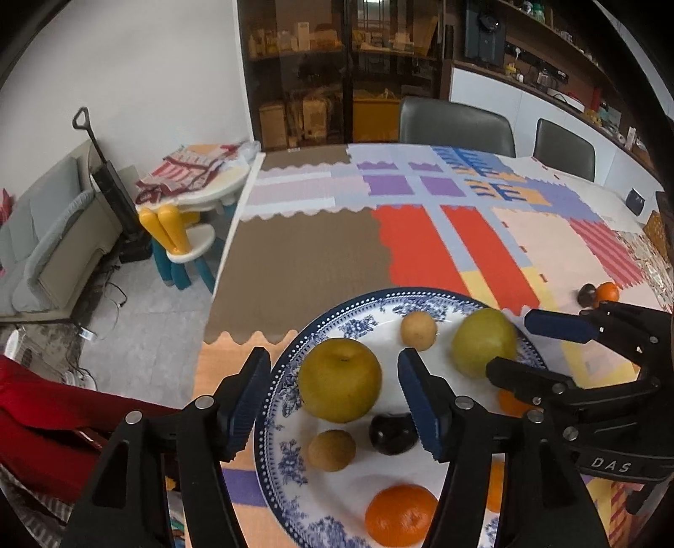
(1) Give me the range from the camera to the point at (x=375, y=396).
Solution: 0.129 m.
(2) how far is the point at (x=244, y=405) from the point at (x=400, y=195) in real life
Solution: 0.328 m.
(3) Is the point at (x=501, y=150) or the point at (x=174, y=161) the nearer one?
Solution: The point at (x=501, y=150).
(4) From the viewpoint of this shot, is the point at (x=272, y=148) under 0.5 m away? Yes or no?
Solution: No.
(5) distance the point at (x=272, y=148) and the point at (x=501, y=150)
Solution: 0.976 m.
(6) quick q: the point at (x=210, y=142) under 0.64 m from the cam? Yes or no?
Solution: No.
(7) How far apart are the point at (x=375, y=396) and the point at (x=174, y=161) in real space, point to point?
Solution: 1.424 m.
